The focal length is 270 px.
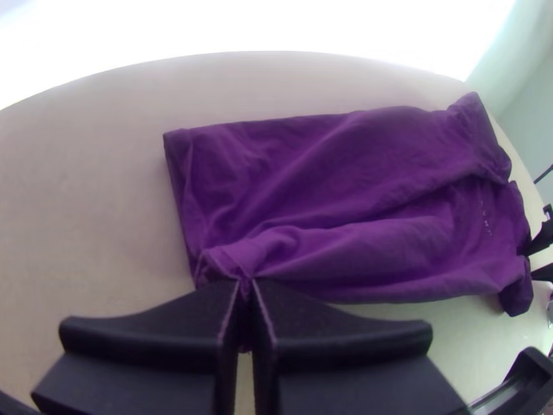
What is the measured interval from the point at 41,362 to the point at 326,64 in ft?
1.811

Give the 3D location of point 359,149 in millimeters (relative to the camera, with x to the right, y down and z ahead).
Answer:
(97, -66, 289)

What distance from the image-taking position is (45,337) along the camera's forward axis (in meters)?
0.138

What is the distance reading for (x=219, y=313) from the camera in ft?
0.201

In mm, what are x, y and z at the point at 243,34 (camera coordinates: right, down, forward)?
(-58, -358, 460)

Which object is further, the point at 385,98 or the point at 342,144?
the point at 385,98

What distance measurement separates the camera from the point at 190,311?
0.195 feet

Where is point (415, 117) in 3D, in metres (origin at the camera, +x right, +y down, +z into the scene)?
(0.219, -0.138, 0.354)

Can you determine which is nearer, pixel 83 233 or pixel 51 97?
pixel 83 233

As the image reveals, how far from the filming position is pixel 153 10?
340 millimetres

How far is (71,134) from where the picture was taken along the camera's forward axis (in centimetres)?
23.4

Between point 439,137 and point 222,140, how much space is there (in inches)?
13.05

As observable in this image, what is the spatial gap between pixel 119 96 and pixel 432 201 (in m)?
0.414

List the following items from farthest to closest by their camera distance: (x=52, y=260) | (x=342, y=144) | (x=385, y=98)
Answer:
(x=385, y=98) → (x=342, y=144) → (x=52, y=260)

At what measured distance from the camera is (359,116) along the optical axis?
31.5 cm

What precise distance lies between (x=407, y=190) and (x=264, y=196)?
0.541 feet

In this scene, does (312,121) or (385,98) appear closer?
(312,121)

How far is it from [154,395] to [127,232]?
205 millimetres

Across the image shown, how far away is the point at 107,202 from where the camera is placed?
21.0 cm

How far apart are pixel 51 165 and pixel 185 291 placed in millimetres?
208

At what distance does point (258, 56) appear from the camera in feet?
1.231

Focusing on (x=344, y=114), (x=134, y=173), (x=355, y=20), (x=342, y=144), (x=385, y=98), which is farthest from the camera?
(x=355, y=20)

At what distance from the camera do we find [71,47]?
310 millimetres
